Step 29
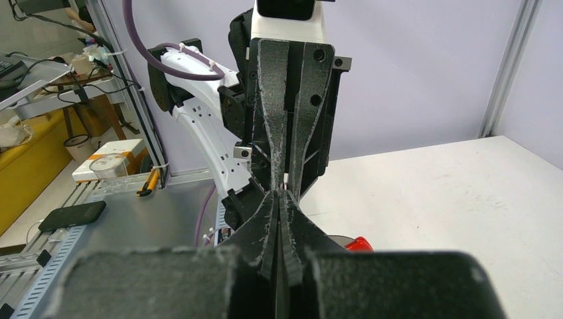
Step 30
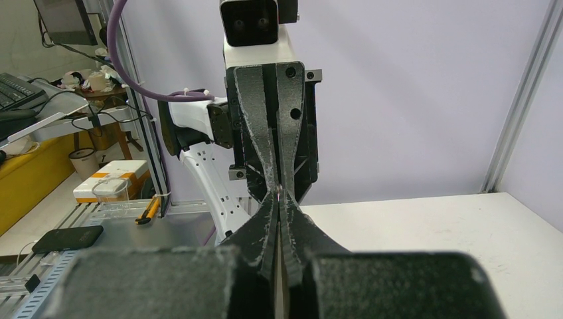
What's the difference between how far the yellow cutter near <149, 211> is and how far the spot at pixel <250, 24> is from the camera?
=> Approximately 23.2 inches
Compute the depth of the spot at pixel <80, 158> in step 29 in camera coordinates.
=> Approximately 96.8 inches
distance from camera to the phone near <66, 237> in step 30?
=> Approximately 29.1 inches
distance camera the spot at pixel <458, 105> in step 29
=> Approximately 33.7 inches
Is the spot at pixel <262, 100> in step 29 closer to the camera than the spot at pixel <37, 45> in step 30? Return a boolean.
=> True
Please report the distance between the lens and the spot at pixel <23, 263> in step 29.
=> Approximately 24.4 inches
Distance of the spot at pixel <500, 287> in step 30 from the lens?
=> Approximately 22.9 inches
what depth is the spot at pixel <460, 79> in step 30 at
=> Approximately 29.6 inches
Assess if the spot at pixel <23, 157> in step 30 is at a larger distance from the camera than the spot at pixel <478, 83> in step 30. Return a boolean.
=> True
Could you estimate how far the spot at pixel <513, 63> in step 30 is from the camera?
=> Approximately 29.1 inches
